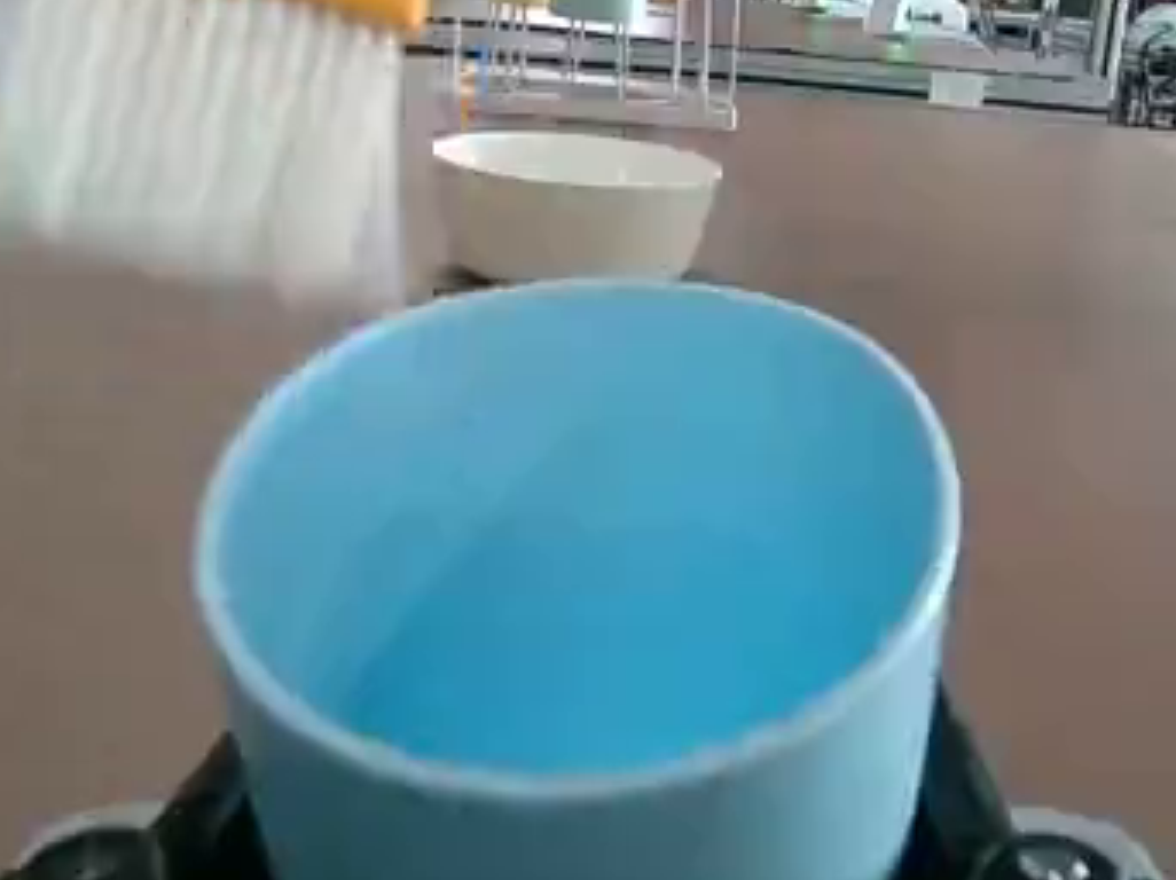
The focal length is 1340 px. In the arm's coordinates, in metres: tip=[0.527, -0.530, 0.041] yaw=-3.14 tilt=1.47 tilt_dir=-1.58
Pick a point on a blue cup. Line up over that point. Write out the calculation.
Blue cup: at (586, 661)
Where the gripper would land: (616, 716)
Offset right in the image: about -0.004 m
Offset up in the image: about -0.004 m
Image right, in the arm's axes = (cos(yaw), sin(yaw)) = (cos(-3.14), sin(-3.14)) = (-1.000, -0.002)
Image up, in the arm's axes = (-sin(yaw), cos(yaw)) = (0.002, -1.000)
Move = offset right * image right + offset up * image up = -0.004 * (-1.000, -0.002) + (-0.004) * (0.002, -1.000) = (0.004, 0.004) m
New position = tip + move = (0.527, -0.530) + (0.004, 0.004) = (0.531, -0.526) m
Length of the move = sqrt(0.004^2 + 0.004^2) = 0.006 m
Lined up before moving (within 0.02 m)? 0.006 < 0.02, so yes
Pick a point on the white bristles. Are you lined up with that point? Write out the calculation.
White bristles: at (187, 111)
Where the gripper would land: (616, 716)
Offset right in the image: about -0.066 m
Offset up in the image: about 0.042 m
Image right, in the arm's axes = (cos(yaw), sin(yaw)) = (cos(-3.14), sin(-3.14)) = (-1.000, -0.002)
Image up, in the arm's axes = (-sin(yaw), cos(yaw)) = (0.002, -1.000)
Move = offset right * image right + offset up * image up = -0.066 * (-1.000, -0.002) + 0.042 * (0.002, -1.000) = (0.066, -0.042) m
New position = tip + move = (0.527, -0.530) + (0.066, -0.042) = (0.593, -0.572) m
Length of the move = sqrt(0.066^2 + (-0.042)^2) = 0.078 m
Lined up (within 0.02 m)? 0.078 >= 0.02, so no
